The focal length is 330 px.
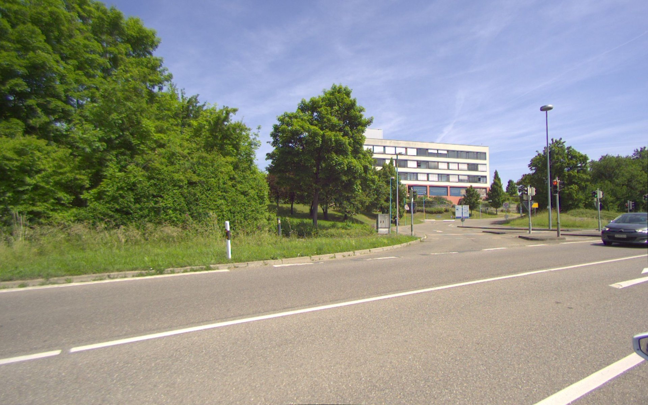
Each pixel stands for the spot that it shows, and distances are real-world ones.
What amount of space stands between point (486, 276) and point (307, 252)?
4917 mm

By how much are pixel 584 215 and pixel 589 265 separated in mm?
44528

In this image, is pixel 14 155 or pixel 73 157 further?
pixel 73 157

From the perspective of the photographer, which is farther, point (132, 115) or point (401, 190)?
point (401, 190)

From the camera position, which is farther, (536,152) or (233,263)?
(536,152)

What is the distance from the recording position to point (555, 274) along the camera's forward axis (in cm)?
740

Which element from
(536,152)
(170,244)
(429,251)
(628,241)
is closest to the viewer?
(170,244)

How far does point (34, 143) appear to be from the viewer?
43.5 ft

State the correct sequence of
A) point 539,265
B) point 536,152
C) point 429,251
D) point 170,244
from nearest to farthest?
point 539,265
point 170,244
point 429,251
point 536,152

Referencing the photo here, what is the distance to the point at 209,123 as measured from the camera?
17.4 m

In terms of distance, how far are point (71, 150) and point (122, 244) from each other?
894 centimetres

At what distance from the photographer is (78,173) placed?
1326cm

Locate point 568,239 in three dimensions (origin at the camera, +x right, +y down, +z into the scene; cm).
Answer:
(1154, 159, 1581)

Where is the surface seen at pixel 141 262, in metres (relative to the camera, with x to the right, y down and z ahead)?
(-4.25, 1.28, 7.62)

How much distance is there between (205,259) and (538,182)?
6481cm

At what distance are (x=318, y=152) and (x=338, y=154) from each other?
166 centimetres

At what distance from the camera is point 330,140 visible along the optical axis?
19.3 meters

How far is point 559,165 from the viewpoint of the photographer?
54.9 metres

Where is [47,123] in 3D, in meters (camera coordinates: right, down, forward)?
(-11.89, -3.34, 14.16)

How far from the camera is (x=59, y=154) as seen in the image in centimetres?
1327

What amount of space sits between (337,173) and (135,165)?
14721 mm

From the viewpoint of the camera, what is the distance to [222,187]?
52.4 feet

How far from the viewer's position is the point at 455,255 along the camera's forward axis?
10.3 metres
